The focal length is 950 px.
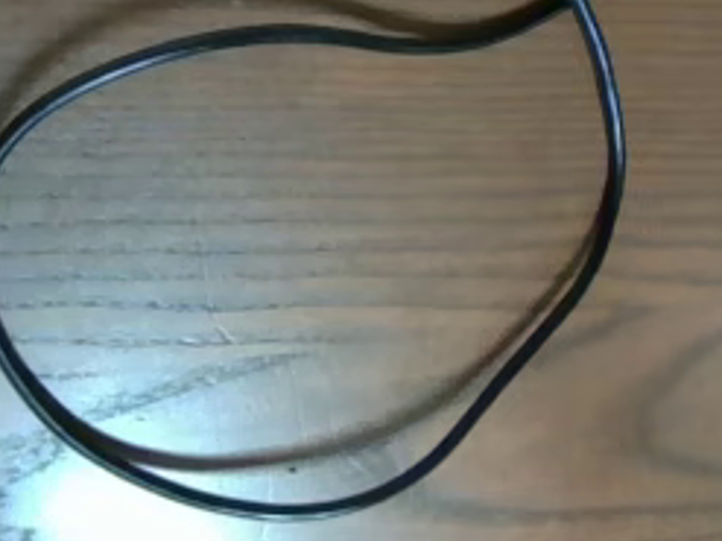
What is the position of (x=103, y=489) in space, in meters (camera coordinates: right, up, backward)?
(-0.071, -0.060, -0.265)

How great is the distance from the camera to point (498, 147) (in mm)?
277

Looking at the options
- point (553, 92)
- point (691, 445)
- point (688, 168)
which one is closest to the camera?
point (553, 92)

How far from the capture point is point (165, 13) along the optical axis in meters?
0.232

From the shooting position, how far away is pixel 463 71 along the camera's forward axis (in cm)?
26.6

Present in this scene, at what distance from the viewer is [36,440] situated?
25.4 centimetres

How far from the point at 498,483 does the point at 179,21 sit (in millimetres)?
177

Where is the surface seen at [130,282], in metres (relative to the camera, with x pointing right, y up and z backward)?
(-0.061, -0.003, -0.250)

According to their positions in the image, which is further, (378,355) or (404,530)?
(404,530)

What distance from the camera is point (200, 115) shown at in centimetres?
24.3

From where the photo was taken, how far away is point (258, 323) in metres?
0.267

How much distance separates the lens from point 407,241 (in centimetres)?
27.5

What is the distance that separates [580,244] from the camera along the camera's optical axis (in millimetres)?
297

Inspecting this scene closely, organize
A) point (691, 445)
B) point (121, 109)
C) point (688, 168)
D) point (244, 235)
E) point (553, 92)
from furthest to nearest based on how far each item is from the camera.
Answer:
point (691, 445) > point (688, 168) > point (553, 92) > point (244, 235) > point (121, 109)

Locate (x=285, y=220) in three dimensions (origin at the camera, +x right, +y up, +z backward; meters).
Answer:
(-0.021, 0.014, -0.260)

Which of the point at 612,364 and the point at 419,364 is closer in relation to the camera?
the point at 419,364

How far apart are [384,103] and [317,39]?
2.7 cm

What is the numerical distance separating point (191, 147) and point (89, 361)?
0.063 meters

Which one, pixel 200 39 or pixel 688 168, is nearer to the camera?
pixel 200 39

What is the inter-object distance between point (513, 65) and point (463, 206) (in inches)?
1.69

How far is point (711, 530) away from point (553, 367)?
0.103m

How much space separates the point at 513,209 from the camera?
0.285 metres
